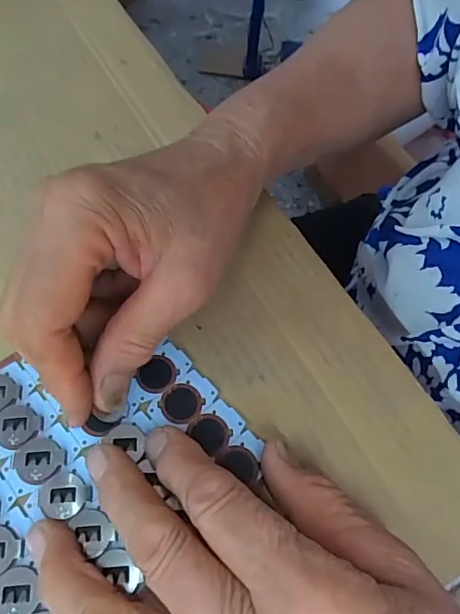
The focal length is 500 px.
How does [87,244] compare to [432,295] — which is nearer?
[87,244]

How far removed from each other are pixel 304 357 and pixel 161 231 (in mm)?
98

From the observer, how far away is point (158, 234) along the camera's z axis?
0.594 feet

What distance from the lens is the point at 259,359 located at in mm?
235

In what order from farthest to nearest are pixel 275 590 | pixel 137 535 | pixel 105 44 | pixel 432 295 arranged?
pixel 105 44
pixel 432 295
pixel 137 535
pixel 275 590

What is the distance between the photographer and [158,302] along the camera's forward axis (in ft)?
0.631

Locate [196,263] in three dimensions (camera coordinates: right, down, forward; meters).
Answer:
(-0.013, -0.017, 0.192)

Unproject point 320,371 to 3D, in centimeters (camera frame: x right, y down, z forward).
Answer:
(4.2, 3.0, 23.6)

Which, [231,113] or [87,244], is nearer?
[87,244]

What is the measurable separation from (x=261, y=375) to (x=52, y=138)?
0.653 feet

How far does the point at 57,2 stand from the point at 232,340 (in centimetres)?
31.5

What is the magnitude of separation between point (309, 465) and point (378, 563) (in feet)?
0.171

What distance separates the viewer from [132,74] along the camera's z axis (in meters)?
0.333

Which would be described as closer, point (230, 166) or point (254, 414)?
point (230, 166)

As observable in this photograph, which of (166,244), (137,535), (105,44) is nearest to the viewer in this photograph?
(137,535)

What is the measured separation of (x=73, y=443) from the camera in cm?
20.7

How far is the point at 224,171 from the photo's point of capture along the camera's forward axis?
0.653 feet

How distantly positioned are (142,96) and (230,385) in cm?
20.8

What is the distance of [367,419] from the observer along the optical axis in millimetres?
226

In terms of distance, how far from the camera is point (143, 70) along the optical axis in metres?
0.336

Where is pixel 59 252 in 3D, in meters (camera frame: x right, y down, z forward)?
(-0.058, -0.019, 0.166)

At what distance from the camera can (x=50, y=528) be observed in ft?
0.593

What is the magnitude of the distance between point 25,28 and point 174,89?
4.89 inches
